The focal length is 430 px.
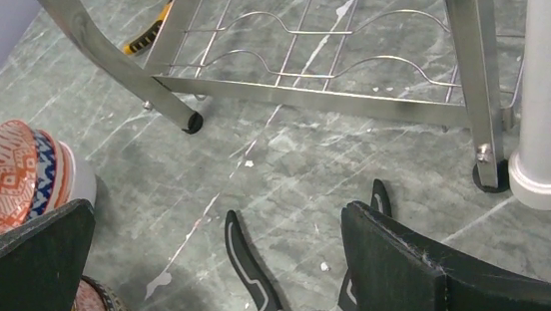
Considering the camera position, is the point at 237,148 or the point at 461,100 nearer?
the point at 461,100

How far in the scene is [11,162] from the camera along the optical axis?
0.426 m

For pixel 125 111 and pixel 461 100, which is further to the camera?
pixel 125 111

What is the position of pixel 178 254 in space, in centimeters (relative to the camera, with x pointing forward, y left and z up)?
(37.9, 8.7, -8.8)

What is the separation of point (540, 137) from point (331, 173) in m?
0.171

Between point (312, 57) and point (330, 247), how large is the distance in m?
0.171

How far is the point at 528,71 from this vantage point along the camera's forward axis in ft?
0.502

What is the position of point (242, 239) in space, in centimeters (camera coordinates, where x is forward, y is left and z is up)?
(34.8, 2.8, -6.8)

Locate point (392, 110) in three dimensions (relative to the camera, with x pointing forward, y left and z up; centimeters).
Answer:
(32.7, -8.5, 3.3)

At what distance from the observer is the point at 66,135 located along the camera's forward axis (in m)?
0.513

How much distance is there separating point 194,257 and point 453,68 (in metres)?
0.257

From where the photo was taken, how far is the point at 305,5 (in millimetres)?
420

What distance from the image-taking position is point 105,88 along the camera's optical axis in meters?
0.512

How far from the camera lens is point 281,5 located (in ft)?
1.421

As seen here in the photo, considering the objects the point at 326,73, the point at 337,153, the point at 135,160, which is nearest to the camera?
the point at 337,153

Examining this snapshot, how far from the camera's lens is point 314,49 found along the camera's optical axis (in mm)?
396

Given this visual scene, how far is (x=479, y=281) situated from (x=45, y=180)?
37.2 cm

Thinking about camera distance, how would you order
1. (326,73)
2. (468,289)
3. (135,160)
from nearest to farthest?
(468,289), (326,73), (135,160)

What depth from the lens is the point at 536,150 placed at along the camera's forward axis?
0.203 metres

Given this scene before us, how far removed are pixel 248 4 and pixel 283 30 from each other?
64mm

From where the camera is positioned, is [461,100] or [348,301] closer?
[348,301]

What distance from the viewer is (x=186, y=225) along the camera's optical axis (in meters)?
0.386

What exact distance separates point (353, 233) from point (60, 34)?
0.612 meters
